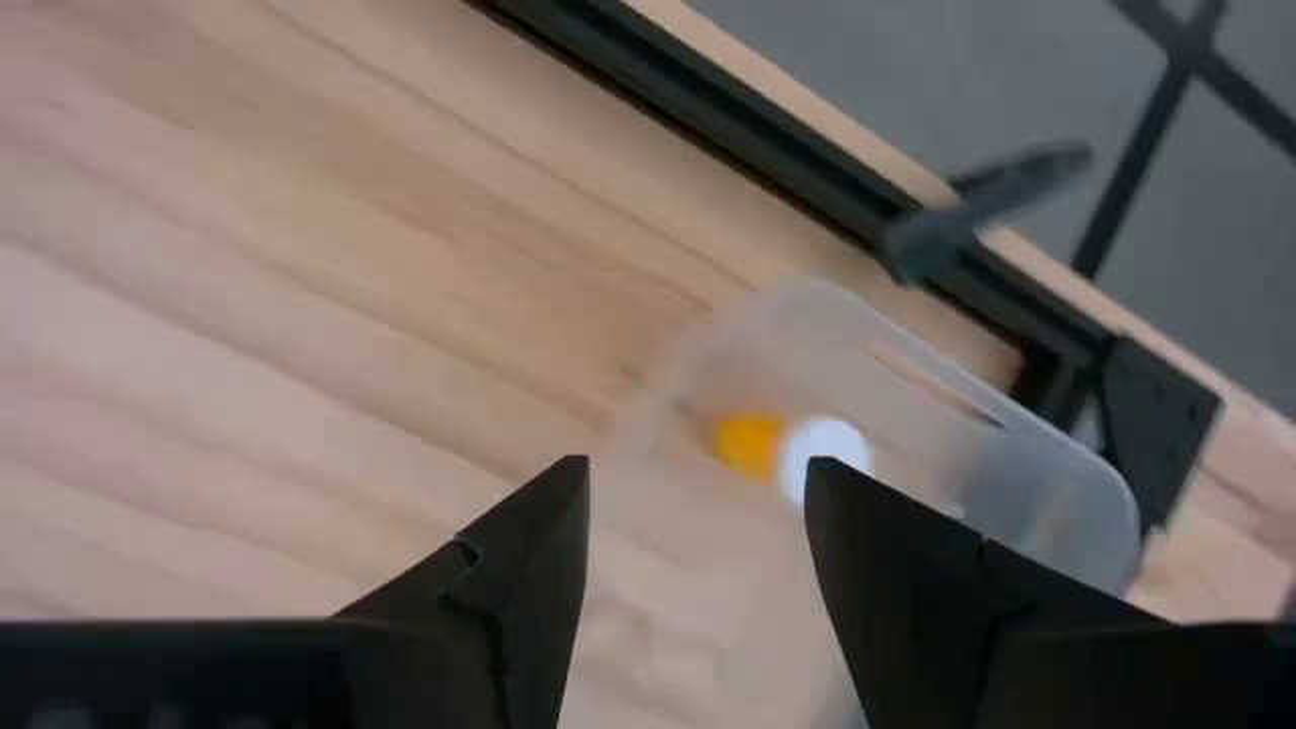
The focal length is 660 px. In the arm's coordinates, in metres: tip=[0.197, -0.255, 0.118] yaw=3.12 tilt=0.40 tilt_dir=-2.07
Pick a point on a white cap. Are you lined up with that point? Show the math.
White cap: at (821, 436)
Where the gripper would land: (609, 419)
Offset right in the picture ≈ 0.052 m
Offset up in the picture ≈ 0.000 m
Picture right, in the arm's axes = (cos(yaw), sin(yaw)) = (cos(3.12), sin(3.12)) = (-1.000, 0.022)
Picture up, in the arm's axes = (-sin(yaw), cos(yaw)) = (-0.022, -1.000)
Move = offset right × picture right + offset up × picture up = 0.052 × (-1.000, 0.022) + 0.000 × (-0.022, -1.000) = (-0.052, 0.001) m
New position = tip + move = (0.197, -0.255) + (-0.052, 0.001) = (0.145, -0.254) m
Distance to move = √((-0.052)² + 0.001²) = 0.052 m
Lined up (within 0.02 m)? 0.052 ≥ 0.02, so no
